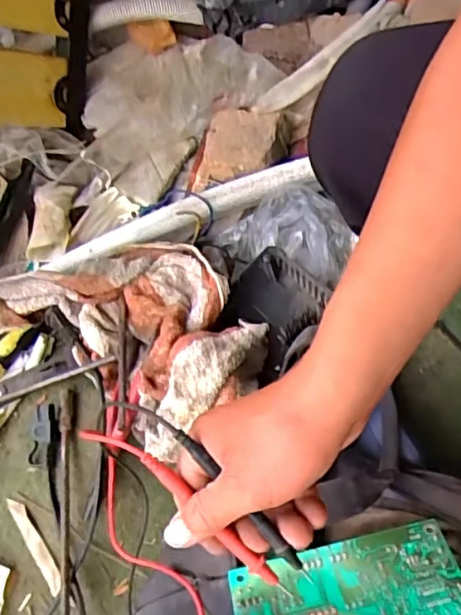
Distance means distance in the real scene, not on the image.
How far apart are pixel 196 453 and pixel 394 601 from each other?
188 millimetres

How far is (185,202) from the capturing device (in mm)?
701

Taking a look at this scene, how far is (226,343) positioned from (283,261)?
0.406 ft

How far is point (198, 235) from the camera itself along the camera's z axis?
741 millimetres

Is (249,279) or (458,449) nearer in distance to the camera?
(458,449)

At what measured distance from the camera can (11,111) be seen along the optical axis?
0.769 metres

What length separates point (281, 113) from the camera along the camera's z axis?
770mm

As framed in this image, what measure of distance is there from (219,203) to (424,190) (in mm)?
432

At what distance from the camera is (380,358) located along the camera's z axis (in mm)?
309

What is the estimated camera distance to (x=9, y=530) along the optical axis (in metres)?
0.596

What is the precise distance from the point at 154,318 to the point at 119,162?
275 millimetres

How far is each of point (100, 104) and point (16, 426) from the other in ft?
1.461

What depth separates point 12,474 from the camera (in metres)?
0.627

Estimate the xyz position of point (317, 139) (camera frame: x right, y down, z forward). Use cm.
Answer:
(5.8, -11.1, 38.8)

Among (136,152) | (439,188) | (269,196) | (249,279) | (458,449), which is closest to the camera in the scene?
(439,188)

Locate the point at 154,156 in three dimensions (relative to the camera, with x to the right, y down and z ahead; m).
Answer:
(-0.100, -0.201, 0.791)

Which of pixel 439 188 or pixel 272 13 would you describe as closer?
pixel 439 188

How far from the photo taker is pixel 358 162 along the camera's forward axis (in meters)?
0.392

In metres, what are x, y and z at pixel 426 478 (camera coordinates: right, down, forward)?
(0.168, 0.147, 0.483)

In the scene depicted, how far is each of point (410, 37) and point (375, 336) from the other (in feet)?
0.701

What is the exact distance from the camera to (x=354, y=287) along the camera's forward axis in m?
0.311

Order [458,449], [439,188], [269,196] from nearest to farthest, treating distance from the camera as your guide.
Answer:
[439,188]
[458,449]
[269,196]

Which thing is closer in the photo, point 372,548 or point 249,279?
point 372,548
